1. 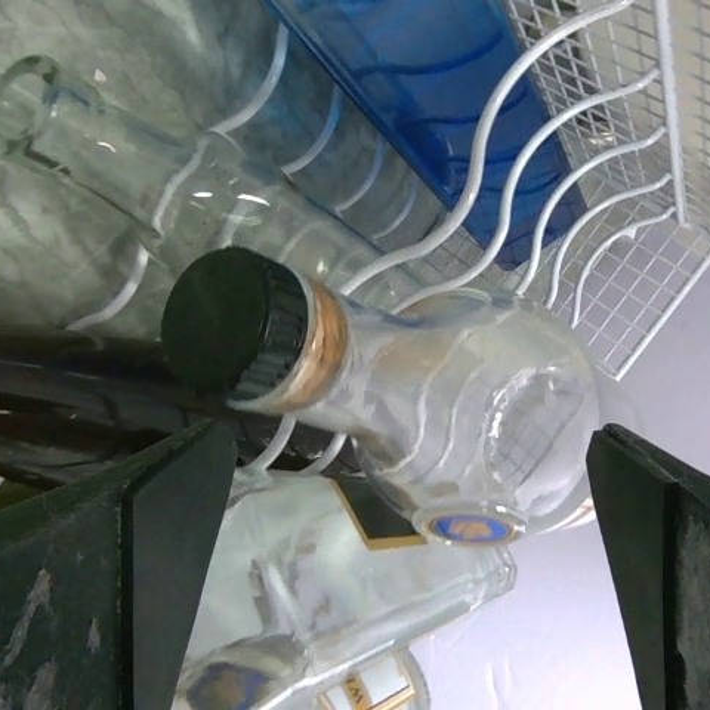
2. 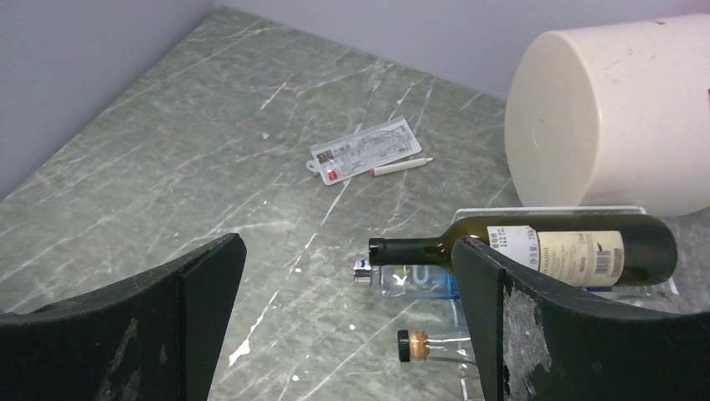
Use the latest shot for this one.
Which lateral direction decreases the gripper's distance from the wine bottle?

Right.

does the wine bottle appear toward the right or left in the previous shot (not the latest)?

Left.

